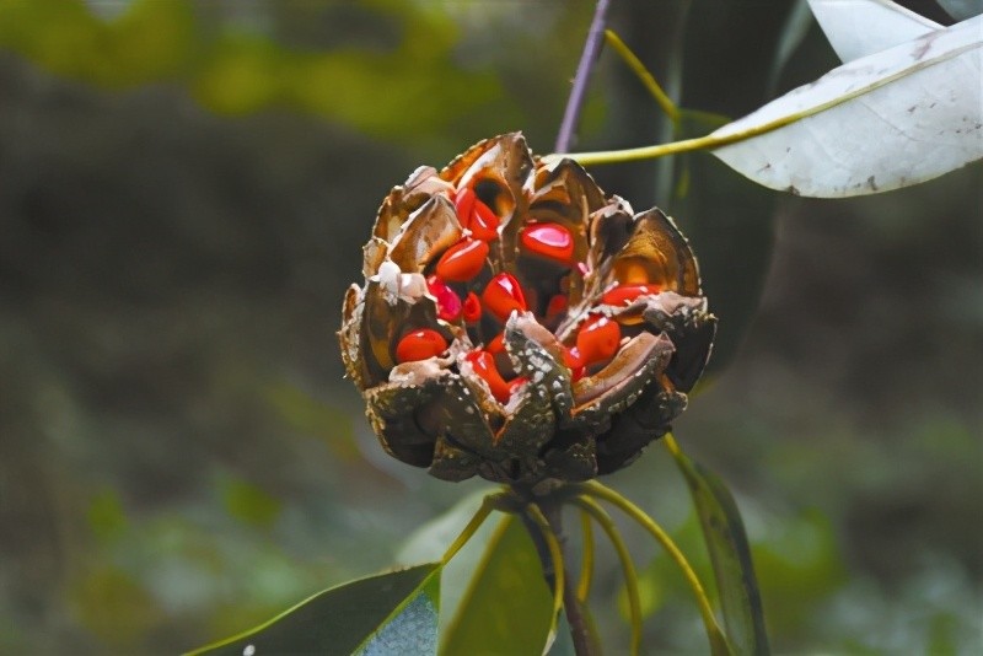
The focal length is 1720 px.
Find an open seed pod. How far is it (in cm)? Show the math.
Pixel: (522, 321)
Edge pixels: (345, 295), (707, 350)
Size in the image = sqrt((707 - 345)^2 + (350 - 295)^2) = 366 px
Actual size: about 6.2 cm
Distance from the camera = focal length * actual size / size in the image = 1720 * 6.2 / 366 = 29.1 cm
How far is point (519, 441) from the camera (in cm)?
28.3
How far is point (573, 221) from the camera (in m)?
0.301
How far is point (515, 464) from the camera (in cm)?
29.2
